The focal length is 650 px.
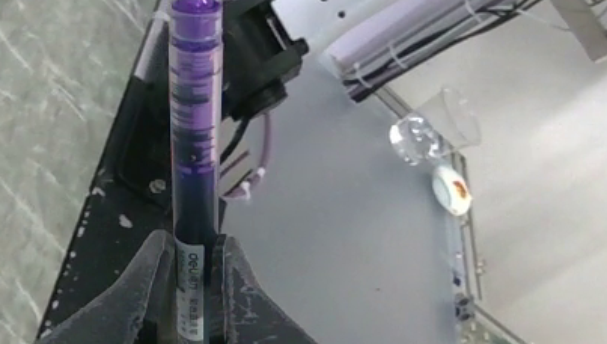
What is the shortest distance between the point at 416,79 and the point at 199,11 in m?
0.97

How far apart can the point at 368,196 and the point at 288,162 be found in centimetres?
14.2

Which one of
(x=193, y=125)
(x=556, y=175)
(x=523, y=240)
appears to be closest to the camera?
(x=193, y=125)

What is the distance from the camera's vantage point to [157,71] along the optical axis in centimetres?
59.6

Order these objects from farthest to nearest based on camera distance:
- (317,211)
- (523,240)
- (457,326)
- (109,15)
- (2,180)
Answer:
(523,240) → (457,326) → (317,211) → (109,15) → (2,180)

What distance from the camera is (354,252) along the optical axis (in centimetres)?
72.3

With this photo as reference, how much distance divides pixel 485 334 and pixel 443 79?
427mm

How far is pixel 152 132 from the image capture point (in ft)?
1.79

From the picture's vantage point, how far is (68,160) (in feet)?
1.57

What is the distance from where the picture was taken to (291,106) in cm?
75.5

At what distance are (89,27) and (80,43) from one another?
0.02m

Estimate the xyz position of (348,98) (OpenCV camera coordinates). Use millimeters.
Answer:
(56, -97, 873)

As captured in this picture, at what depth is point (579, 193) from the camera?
1400 millimetres

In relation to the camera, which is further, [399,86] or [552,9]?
[399,86]

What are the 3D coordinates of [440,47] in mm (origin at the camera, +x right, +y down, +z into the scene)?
(165, -153, 823)

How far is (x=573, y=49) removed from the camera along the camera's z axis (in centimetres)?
107.2

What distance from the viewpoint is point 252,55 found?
486 millimetres

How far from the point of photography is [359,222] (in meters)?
0.76

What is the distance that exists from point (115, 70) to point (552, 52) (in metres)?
0.77

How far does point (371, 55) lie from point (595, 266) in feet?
3.44

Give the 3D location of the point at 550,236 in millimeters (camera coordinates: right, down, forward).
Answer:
(547, 143, 1531)

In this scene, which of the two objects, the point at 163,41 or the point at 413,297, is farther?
the point at 413,297

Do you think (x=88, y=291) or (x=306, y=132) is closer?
(x=88, y=291)
